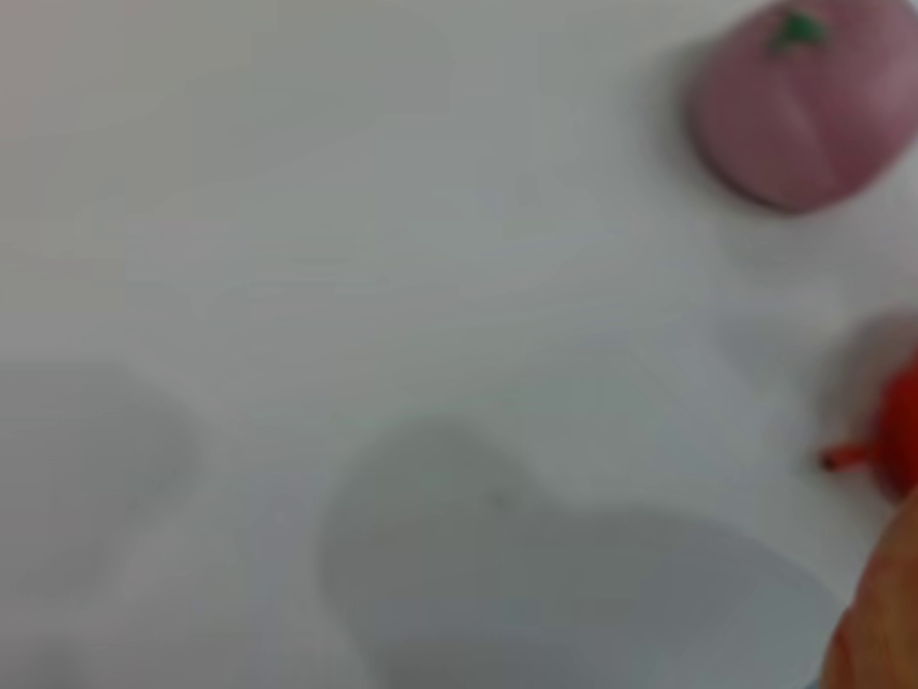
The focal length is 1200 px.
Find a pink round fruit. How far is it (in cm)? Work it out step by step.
Location: (812, 97)
Opposite edges: (751, 17), (884, 168)
Size in the image = sqrt((884 - 751)^2 + (168 - 17)^2) = 201 px
Real size: about 5.5 cm
Depth = focal length * real size / size in the image = 1200 * 5.5 / 201 = 32.8 cm
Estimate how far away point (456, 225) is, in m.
0.310
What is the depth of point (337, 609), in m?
0.258
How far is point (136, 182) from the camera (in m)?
0.285
